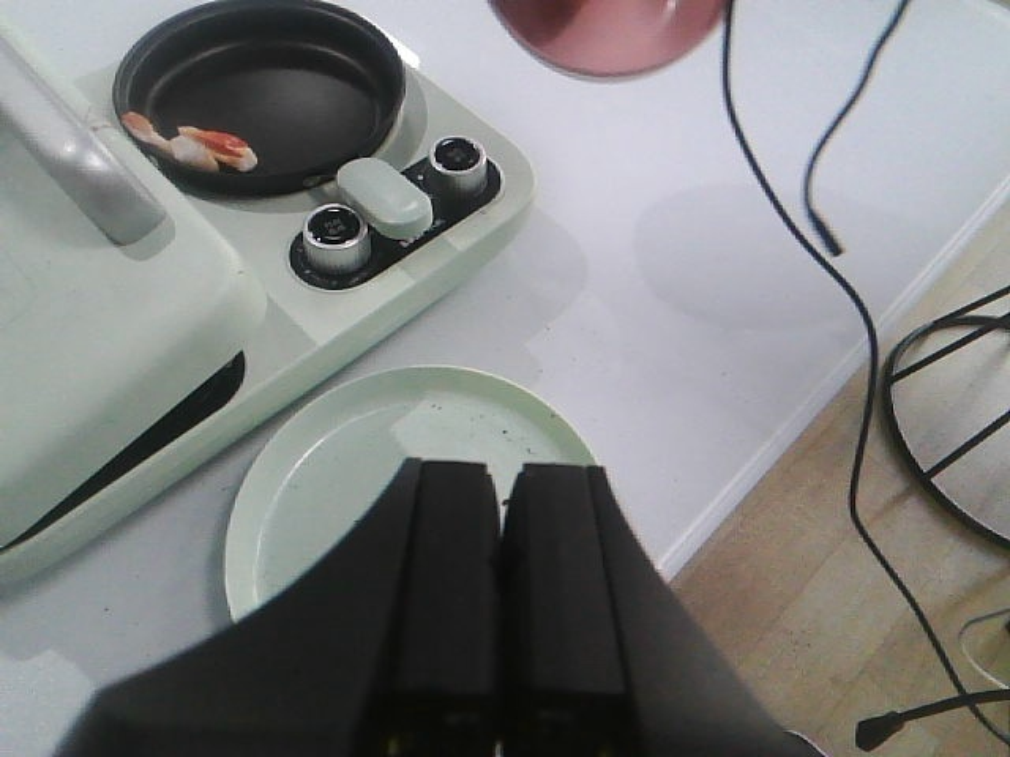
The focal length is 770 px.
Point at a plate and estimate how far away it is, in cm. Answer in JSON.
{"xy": [335, 456], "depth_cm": 40.5}
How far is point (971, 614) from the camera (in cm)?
116.5
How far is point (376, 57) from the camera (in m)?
0.497
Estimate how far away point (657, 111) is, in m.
0.585
